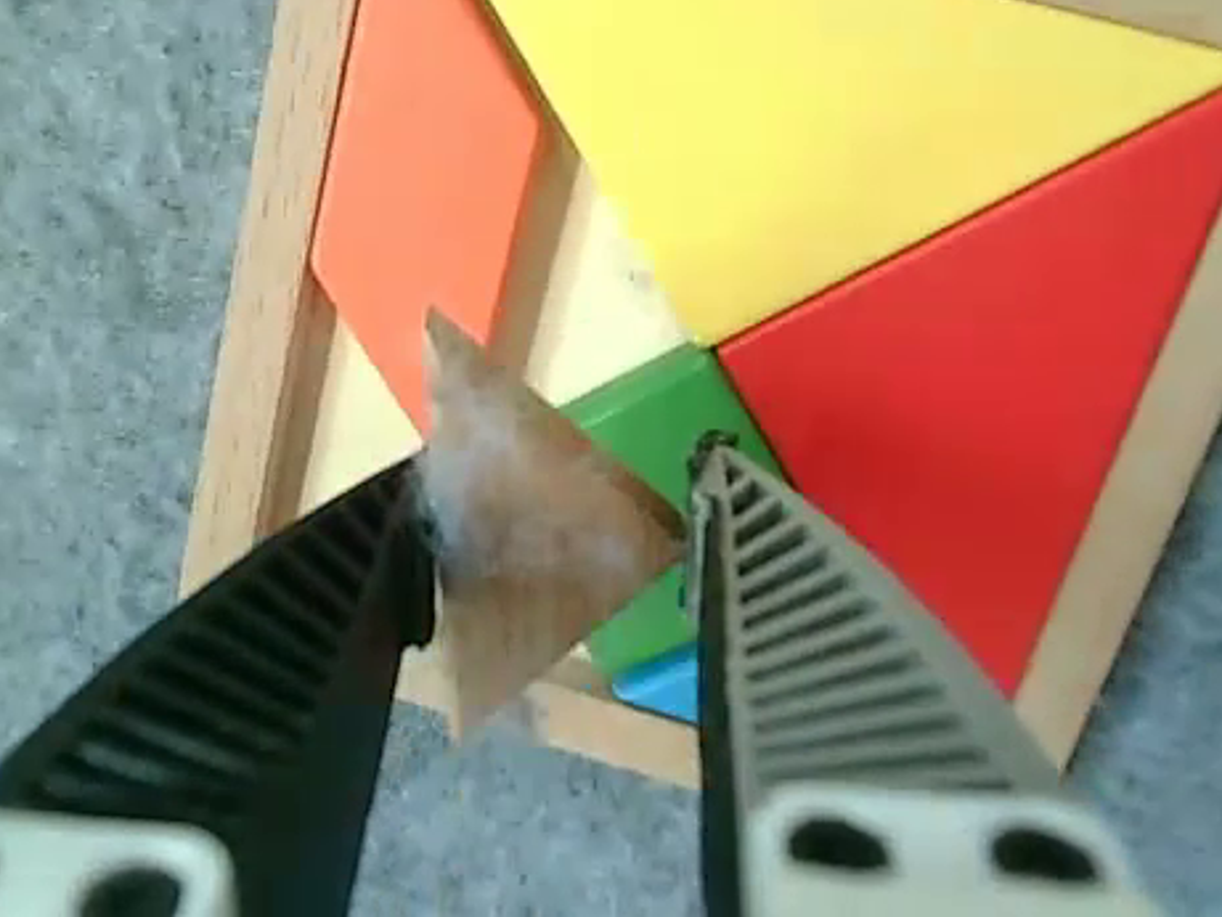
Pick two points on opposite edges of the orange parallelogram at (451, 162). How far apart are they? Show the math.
Physical size ≈ 2.5 cm
Endpoints: (332, 138), (535, 179)
Apparent size = √((535 - 332)² + (179 - 138)²) = 207 px
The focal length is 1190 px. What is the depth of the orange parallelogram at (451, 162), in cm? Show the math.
Depth = focal length × physical size / apparent size = 1190 × 2.5 / 207 = 14.4 cm
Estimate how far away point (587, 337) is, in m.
0.153
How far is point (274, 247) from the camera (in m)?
0.152
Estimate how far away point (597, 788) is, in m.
0.175
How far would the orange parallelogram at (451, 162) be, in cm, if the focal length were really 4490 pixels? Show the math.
Depth = focal length × physical size / apparent size = 4490 × 2.5 / 207 = 54.2 cm
